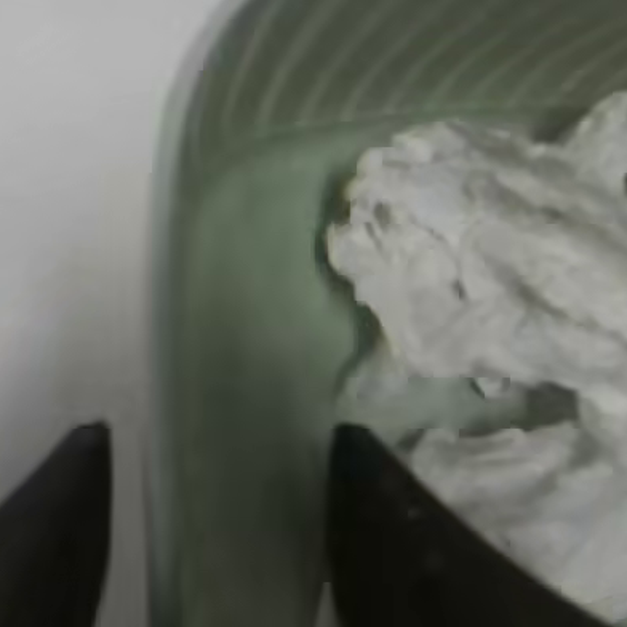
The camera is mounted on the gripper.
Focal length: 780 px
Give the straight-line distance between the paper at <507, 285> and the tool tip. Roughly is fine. 7 cm
